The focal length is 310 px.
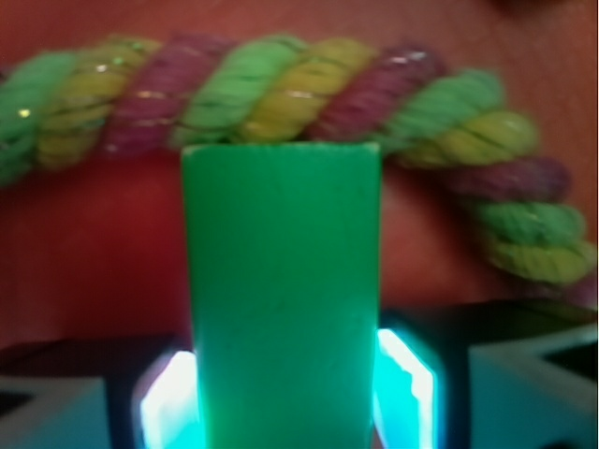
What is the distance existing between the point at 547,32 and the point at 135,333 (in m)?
0.115

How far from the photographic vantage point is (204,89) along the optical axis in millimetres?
42

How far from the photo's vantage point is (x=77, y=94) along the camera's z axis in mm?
39

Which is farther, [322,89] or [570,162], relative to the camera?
[570,162]

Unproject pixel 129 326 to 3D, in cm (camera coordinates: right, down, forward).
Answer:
(-3.1, 2.0, 6.1)

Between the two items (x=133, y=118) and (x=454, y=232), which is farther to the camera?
(x=454, y=232)

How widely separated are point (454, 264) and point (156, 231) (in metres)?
0.062

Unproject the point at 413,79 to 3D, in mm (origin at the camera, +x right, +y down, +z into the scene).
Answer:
(18, -21, 43)

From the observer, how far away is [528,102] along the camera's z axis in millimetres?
65

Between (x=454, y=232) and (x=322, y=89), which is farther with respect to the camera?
(x=454, y=232)

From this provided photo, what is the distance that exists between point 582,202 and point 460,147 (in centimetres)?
5.6

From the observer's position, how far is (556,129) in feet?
0.220

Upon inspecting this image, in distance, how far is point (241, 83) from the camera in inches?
1.63

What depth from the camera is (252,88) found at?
4.2 cm

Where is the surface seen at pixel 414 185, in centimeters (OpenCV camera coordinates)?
(2.6, -0.9, 6.2)

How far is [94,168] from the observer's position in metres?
0.055

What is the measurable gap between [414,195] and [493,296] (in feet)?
0.106

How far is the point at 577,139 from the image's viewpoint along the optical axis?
2.71 inches

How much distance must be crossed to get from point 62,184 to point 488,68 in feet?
0.293

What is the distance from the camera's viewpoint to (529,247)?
52 millimetres

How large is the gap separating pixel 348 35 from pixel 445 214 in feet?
0.134
